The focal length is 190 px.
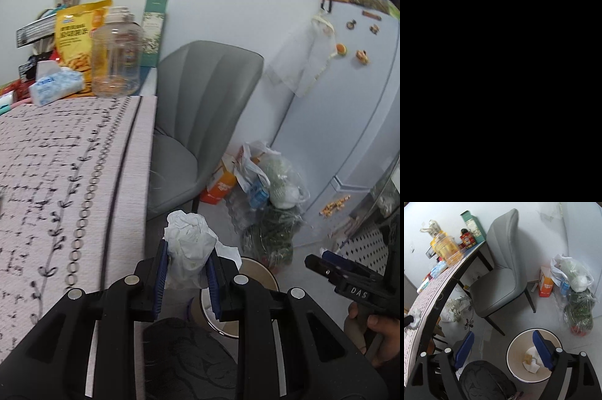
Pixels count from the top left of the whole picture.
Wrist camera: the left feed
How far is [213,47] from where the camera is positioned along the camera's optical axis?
55.9cm

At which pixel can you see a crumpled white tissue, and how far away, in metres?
(189, 243), 0.106 metres

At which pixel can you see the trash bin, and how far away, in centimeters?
(259, 274), 54.0 centimeters

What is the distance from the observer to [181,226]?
0.117 metres

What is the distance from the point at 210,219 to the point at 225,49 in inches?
35.18

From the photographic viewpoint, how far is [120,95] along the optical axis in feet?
1.187

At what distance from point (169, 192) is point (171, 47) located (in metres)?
0.647

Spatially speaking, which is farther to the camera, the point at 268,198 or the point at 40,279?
the point at 268,198

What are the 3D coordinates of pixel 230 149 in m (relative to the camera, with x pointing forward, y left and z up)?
(1.121, -0.186, 0.306)

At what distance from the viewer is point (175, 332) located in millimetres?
281

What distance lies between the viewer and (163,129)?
0.799m

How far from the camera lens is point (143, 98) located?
1.228ft

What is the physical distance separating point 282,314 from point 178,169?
64.8 centimetres

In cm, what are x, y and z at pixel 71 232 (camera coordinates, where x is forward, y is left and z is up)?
(15.0, 12.4, -3.2)

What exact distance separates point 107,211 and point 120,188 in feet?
0.112

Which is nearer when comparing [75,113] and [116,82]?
[75,113]

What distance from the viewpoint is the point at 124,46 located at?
279mm

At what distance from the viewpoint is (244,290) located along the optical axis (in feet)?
0.231

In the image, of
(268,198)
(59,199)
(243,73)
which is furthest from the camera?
(268,198)
